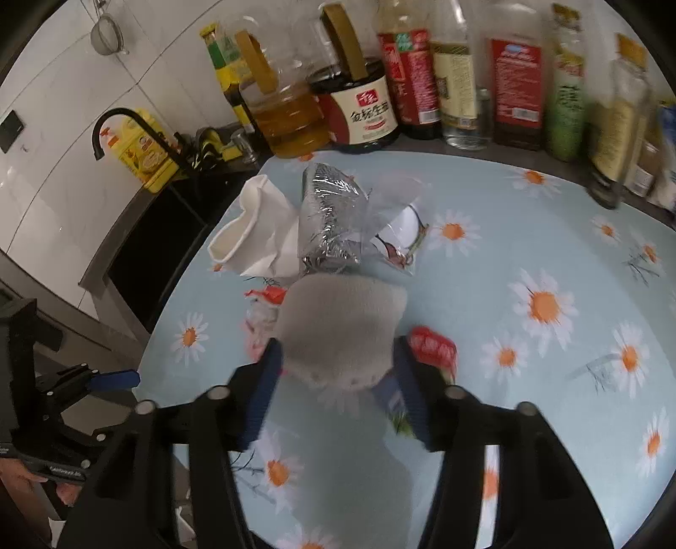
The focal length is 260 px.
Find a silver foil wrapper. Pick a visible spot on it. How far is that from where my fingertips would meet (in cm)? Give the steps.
Where the fingertips would meet: pixel (337, 351), depth ≈ 12.9 cm
Silver foil wrapper: pixel (334, 202), depth ≈ 19.7 cm
Forward = object depth − fingertip depth = 19.7 − 12.9 = 6.8 cm
Right of the fingertips ≈ -0.1 cm
Down from the fingertips ≈ -9.7 cm
Straight-line distance = √(forward² + right² + down²) = √(6.8² + (-0.1)² + (-9.7)²) = 11.8 cm
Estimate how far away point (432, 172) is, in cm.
25.5
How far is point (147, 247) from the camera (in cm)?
57.2
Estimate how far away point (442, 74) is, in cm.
18.7
